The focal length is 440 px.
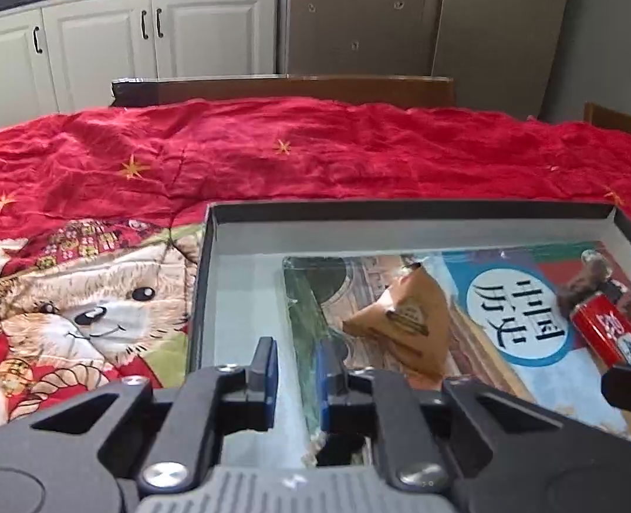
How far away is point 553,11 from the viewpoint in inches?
43.74

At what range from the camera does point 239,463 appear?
17.8 centimetres

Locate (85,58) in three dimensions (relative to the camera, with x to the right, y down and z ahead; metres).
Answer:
(-0.862, -0.747, 1.362)

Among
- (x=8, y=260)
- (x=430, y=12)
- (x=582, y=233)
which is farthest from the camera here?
(x=430, y=12)

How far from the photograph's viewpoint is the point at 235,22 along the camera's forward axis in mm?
1379

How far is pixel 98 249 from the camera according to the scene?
10.70 inches

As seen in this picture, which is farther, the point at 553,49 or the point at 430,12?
the point at 553,49

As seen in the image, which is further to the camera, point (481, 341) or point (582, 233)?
point (582, 233)

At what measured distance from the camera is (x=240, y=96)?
52.4 centimetres

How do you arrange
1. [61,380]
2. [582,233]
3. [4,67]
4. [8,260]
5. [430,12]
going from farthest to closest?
[4,67], [430,12], [582,233], [8,260], [61,380]

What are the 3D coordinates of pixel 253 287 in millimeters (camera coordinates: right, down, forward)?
(-36, 18, 252)

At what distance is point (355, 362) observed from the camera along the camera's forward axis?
0.719 feet

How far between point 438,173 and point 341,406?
0.309m

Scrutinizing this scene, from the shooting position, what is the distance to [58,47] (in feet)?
4.298

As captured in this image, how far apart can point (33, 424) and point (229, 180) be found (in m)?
0.288

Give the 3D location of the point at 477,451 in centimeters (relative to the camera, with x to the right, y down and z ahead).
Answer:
(3.0, 3.6, 7.1)

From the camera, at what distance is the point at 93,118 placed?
39.5cm

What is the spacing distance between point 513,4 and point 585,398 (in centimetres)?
131.9

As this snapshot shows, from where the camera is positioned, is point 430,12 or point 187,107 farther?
point 430,12

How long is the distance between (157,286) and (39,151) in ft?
0.766

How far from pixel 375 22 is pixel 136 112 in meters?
0.947

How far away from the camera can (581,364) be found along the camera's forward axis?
221 mm

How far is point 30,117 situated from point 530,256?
1.870 meters
